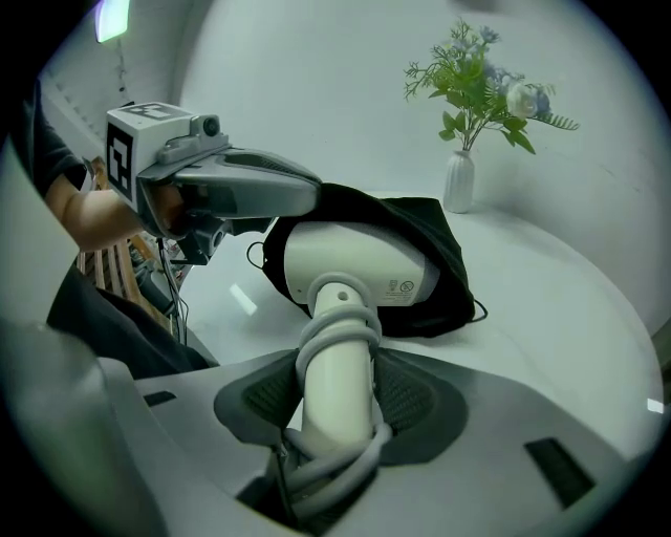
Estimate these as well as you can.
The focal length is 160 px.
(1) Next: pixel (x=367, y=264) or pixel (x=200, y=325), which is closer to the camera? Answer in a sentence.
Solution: Of the two, pixel (x=367, y=264) and pixel (x=200, y=325), the one nearest the camera is pixel (x=367, y=264).
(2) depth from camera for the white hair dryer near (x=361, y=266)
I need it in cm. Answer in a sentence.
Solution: Along the camera's viewing axis, the white hair dryer near (x=361, y=266) is 10.6 centimetres out.
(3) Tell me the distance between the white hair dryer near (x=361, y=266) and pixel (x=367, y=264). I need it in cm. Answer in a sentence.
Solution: The actual distance between the white hair dryer near (x=361, y=266) and pixel (x=367, y=264) is close to 0.5 centimetres.
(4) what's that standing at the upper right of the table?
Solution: a white vase of flowers
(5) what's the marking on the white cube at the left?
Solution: It has black-and-white square fiducial markers on its faces.
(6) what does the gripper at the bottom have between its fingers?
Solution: It has the handle of a white hair dryer, with a grey cord wrapped around it.
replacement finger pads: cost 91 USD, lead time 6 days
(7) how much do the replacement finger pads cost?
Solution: The replacement finger pads cost 91 USD.
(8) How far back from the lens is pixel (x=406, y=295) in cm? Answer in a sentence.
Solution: Looking through the camera, pixel (x=406, y=295) is about 11.2 centimetres away.
